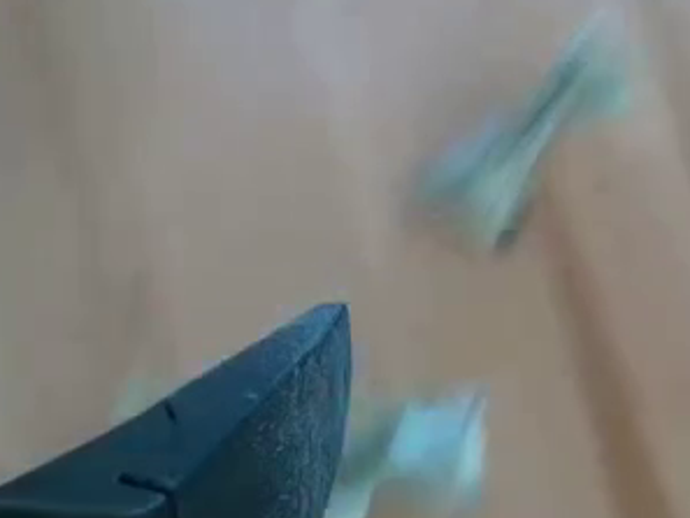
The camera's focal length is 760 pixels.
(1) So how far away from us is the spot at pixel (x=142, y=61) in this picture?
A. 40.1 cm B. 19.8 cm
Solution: B
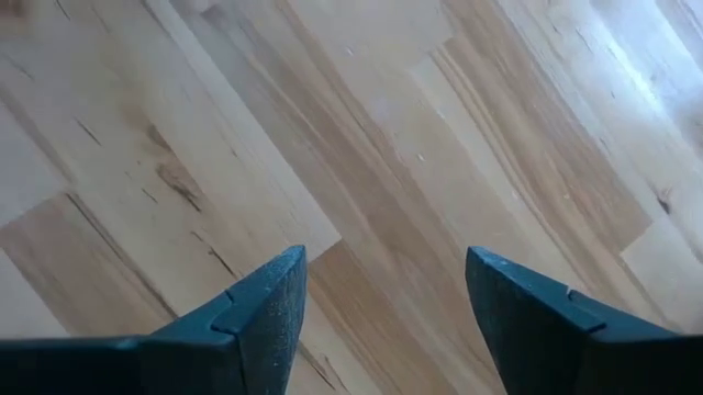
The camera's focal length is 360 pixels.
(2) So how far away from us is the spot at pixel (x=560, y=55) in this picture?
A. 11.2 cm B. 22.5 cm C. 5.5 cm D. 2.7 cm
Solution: B
